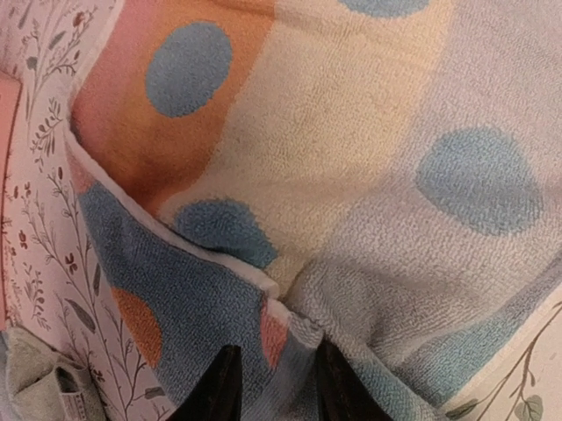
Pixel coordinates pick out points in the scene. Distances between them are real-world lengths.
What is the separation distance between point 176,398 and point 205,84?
5.58 inches

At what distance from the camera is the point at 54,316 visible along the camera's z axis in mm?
177

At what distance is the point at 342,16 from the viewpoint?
92 millimetres

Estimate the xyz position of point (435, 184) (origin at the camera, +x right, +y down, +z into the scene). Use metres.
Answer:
(0.050, -0.007, 0.086)

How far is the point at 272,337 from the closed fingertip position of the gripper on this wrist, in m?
0.008

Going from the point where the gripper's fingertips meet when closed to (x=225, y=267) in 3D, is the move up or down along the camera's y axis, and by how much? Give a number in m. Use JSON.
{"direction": "up", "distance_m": 0.030}

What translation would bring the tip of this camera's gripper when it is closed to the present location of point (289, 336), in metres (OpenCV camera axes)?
(0.003, -0.007, 0.002)

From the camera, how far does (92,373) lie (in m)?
0.17

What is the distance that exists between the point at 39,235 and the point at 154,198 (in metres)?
0.13

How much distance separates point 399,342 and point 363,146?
0.230 ft

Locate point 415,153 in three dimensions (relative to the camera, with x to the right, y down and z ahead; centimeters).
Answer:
(4.6, -1.8, 9.3)

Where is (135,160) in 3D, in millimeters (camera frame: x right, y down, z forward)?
(-66, -22, 127)

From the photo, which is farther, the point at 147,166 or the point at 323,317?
the point at 147,166

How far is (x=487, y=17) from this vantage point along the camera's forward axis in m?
0.08

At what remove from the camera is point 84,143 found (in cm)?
13.3

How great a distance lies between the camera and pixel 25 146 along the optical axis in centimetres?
16.8

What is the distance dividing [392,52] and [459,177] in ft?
0.16

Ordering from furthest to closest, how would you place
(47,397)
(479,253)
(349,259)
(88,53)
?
(47,397)
(88,53)
(349,259)
(479,253)

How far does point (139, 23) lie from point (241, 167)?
9.9cm

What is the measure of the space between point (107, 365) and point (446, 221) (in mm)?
210

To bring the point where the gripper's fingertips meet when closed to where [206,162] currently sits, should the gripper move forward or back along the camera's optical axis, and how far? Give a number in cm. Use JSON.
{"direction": "forward", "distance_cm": 2.2}

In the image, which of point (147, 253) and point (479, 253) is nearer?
point (479, 253)

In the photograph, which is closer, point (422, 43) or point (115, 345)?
point (422, 43)

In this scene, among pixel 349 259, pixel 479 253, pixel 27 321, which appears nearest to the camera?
pixel 479 253

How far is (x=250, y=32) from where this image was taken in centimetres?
10.5

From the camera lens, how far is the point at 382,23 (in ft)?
0.29

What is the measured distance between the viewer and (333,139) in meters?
0.10
